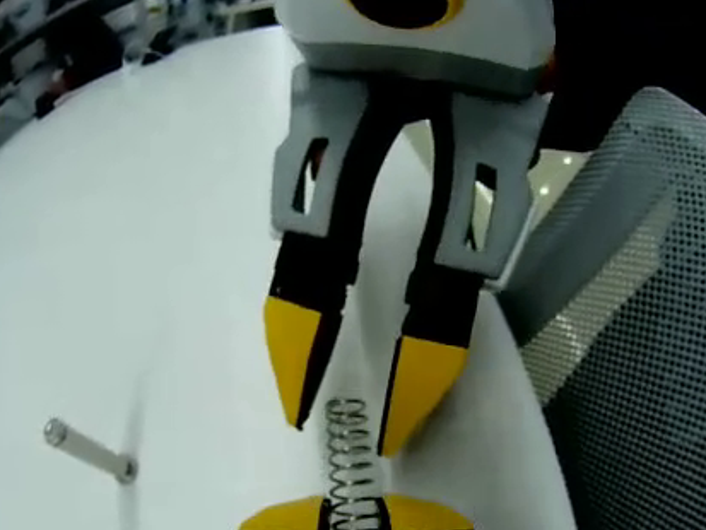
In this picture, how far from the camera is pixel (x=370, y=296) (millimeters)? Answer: About 211 millimeters
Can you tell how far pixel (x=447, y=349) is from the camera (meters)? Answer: About 0.106 meters
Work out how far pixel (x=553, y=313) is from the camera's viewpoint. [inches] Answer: About 7.6 inches
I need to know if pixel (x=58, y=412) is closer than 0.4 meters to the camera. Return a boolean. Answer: True
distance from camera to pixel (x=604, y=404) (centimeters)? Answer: About 15.1 centimeters
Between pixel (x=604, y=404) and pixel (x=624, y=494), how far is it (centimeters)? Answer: About 5.3 centimeters
